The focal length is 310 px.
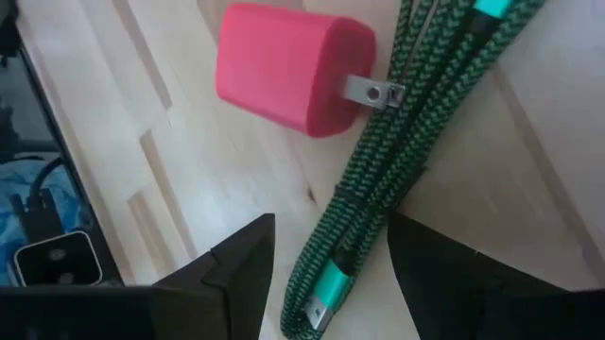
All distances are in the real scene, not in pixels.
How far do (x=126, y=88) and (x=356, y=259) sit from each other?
0.545 feet

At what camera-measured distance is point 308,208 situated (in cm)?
12.5

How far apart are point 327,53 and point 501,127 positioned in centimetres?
5.3

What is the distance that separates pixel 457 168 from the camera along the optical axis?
93 mm

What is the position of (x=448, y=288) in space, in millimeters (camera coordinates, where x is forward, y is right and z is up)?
(70, 33, -27)

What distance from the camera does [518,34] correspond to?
3.12 inches

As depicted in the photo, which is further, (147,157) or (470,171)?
(147,157)

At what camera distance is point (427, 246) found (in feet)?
0.261

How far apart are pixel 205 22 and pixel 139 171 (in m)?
0.102

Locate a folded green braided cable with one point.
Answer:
(373, 193)

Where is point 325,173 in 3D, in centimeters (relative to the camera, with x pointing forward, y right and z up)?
(11.8, 0.9, -0.1)

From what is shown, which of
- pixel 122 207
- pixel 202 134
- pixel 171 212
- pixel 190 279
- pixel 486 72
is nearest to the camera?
pixel 190 279

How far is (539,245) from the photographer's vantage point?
85 mm

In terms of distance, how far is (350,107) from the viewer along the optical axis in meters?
0.097

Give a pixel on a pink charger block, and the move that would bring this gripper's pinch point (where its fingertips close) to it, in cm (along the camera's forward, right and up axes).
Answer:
[285,79], offset (-2.6, -1.5, 4.3)

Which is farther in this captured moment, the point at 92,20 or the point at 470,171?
the point at 92,20

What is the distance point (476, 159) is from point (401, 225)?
29 mm

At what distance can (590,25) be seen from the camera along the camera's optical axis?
2.84 inches

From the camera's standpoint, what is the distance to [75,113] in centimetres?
22.3
